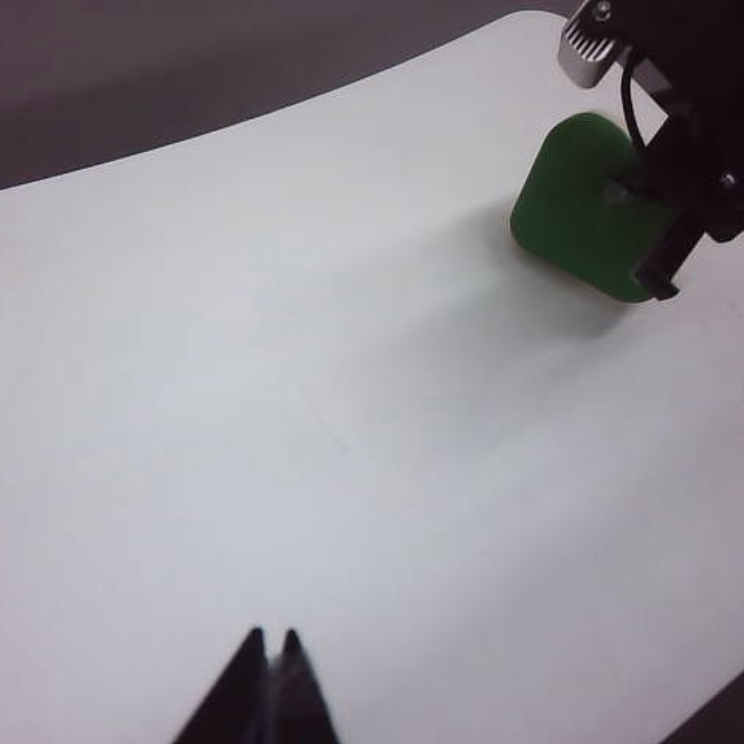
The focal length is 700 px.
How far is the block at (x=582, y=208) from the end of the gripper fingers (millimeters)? 376mm from the fingertips.
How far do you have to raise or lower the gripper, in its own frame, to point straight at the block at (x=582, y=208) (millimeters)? It's 36mm down in the gripper's frame.
